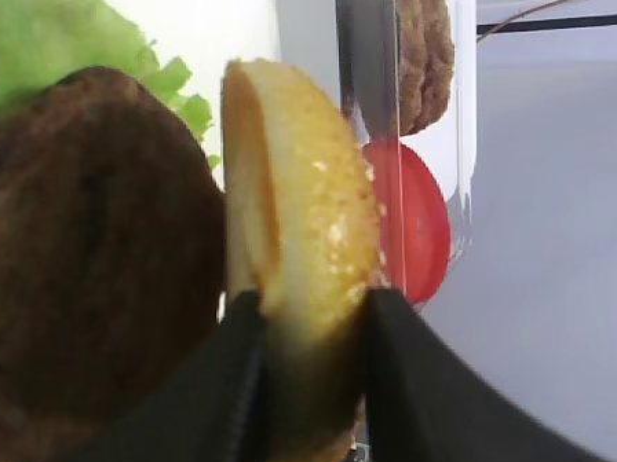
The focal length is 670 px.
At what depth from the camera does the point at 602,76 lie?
1484mm

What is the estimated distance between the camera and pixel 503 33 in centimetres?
105.4

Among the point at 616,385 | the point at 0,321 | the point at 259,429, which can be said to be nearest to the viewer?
the point at 259,429

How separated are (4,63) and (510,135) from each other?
1576 mm

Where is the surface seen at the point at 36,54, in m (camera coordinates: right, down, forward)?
(-0.061, -0.040, 0.152)

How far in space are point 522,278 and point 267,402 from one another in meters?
1.683

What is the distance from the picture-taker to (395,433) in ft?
0.299

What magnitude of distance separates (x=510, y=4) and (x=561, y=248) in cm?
79.0

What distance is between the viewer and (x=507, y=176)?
1.640 m

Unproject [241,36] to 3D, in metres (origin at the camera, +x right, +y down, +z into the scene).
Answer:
(-0.026, -0.077, 0.264)

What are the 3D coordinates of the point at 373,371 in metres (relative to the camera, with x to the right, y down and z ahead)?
(0.010, 0.022, 0.107)

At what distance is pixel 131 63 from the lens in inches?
7.09

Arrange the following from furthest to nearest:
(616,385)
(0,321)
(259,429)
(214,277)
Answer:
(616,385) → (214,277) → (0,321) → (259,429)

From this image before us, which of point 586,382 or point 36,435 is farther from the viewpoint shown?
point 586,382

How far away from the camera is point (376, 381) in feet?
0.343

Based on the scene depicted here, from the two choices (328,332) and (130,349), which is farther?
(130,349)

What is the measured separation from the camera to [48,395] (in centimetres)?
13.9

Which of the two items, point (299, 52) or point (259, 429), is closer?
point (259, 429)

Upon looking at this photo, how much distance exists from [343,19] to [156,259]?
0.169 metres

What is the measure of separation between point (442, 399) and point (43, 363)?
8.9 cm

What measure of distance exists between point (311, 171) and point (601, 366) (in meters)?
1.762

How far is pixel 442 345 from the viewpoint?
9.6 centimetres

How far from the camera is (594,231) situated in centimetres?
159.3
